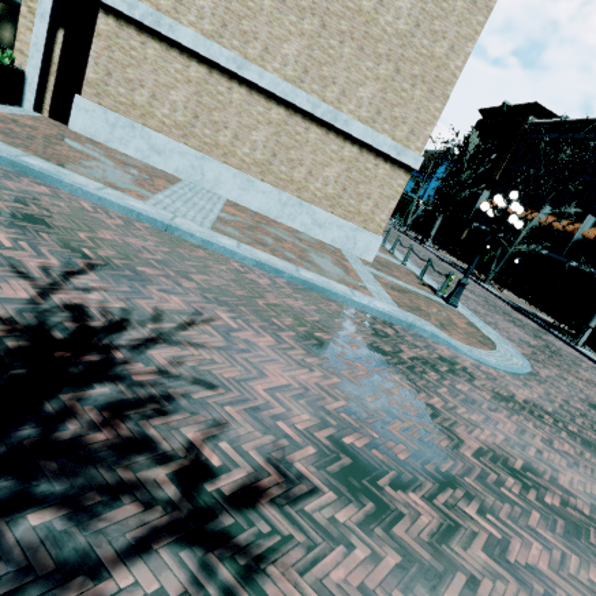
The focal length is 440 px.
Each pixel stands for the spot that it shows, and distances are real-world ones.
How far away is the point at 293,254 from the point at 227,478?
7.73 meters

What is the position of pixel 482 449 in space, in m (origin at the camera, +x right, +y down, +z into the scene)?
(2.25, 1.85, 5.00)

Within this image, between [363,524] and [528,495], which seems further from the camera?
[528,495]

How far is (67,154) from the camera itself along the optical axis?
970 centimetres

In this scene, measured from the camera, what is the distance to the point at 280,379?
456 cm

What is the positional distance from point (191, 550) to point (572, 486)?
5019 mm

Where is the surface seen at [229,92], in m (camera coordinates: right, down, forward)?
(-1.80, -5.53, 12.87)

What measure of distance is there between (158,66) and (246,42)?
2375 millimetres

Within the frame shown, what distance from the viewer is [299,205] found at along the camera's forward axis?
1383 cm

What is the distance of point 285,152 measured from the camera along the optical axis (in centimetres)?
1344

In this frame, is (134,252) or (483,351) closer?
(134,252)

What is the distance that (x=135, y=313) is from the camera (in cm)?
466

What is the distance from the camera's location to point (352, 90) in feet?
42.8

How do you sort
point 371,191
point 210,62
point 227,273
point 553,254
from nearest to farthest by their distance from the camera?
point 227,273 < point 210,62 < point 371,191 < point 553,254

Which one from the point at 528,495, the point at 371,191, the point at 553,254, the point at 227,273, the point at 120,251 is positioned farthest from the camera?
the point at 553,254

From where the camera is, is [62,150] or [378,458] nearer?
[378,458]

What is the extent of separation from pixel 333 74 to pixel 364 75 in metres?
0.89

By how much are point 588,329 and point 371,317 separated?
579 inches

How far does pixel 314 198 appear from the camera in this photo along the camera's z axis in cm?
1390

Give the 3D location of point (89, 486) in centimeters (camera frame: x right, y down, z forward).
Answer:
(-118, 108, 245)

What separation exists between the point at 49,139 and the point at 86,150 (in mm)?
808

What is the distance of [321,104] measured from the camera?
13.0 meters

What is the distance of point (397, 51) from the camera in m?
12.8
